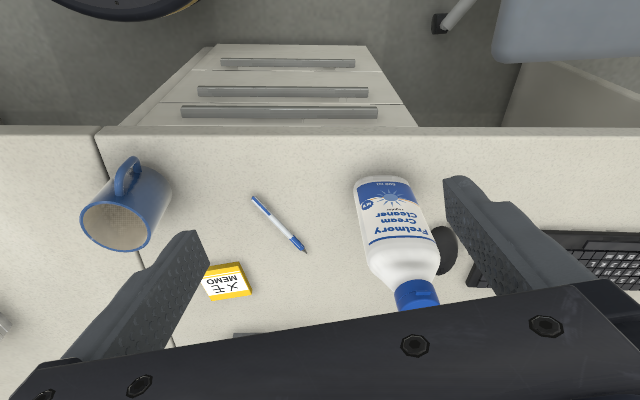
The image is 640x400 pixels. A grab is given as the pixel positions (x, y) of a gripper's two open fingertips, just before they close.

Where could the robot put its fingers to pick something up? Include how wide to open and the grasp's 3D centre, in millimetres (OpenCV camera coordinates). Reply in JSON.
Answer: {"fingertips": [[272, 230], [290, 221]], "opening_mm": 33, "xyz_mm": [-60, 40, 531]}

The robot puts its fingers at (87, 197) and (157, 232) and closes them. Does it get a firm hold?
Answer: Yes

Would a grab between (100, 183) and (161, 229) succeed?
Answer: Yes

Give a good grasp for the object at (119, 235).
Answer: [[95, 186], [161, 228]]

